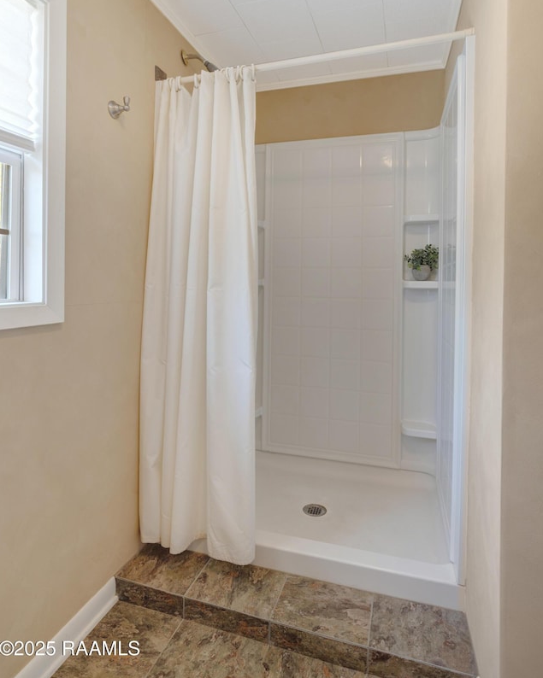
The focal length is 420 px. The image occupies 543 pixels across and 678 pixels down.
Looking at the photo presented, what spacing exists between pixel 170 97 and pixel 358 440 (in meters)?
2.01

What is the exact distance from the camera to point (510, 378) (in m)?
1.02

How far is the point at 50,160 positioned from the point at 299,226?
1.56m

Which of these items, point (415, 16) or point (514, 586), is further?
point (415, 16)

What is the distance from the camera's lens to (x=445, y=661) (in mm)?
1257

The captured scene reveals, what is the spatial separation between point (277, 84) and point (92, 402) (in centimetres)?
214

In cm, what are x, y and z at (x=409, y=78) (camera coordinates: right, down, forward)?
(76, -145, 231)

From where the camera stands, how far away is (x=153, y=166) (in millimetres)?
1725

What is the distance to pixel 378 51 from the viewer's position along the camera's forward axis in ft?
4.90

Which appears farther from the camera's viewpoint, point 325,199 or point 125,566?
point 325,199

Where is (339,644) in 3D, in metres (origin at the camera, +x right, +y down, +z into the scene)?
(0.22, 0.97, 1.33)

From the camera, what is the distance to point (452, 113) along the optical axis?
1.78m

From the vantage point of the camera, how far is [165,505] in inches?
66.3

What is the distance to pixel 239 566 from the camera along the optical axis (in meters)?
1.67

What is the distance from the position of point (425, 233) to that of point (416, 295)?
0.35 m

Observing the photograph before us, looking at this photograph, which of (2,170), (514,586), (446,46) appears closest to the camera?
(514,586)

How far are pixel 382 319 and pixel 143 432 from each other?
146 centimetres

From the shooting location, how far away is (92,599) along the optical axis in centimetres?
148

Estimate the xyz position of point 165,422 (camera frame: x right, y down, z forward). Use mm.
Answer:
(-426, 335, 1674)

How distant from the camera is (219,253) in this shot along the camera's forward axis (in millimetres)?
1611

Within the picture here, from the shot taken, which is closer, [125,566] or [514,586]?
[514,586]

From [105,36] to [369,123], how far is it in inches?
59.1

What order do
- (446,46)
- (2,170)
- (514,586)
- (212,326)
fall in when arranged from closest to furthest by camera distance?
(514,586), (2,170), (212,326), (446,46)
